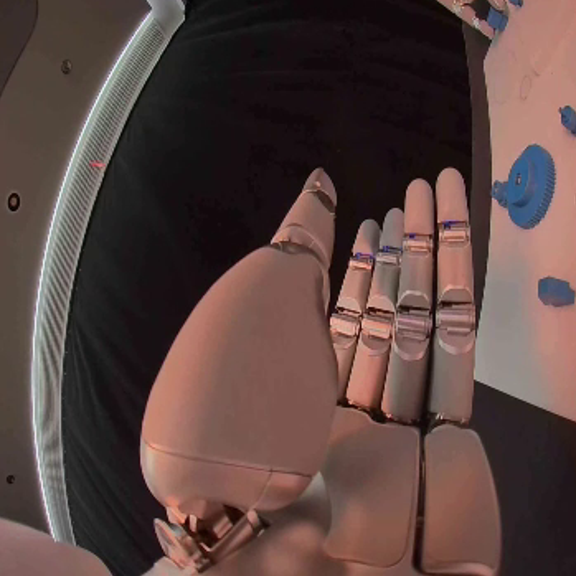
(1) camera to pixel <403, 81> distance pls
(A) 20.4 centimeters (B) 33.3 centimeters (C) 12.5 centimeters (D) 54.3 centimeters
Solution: D
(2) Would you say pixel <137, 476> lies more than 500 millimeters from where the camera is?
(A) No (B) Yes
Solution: B
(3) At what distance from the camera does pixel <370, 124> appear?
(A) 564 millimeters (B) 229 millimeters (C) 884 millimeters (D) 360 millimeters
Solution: A
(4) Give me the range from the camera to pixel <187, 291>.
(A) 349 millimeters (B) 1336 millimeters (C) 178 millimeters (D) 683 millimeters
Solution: D
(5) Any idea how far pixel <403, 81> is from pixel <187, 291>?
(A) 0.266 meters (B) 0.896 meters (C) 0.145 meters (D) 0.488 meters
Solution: B
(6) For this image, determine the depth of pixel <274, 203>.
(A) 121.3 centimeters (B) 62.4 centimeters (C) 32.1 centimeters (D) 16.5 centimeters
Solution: B
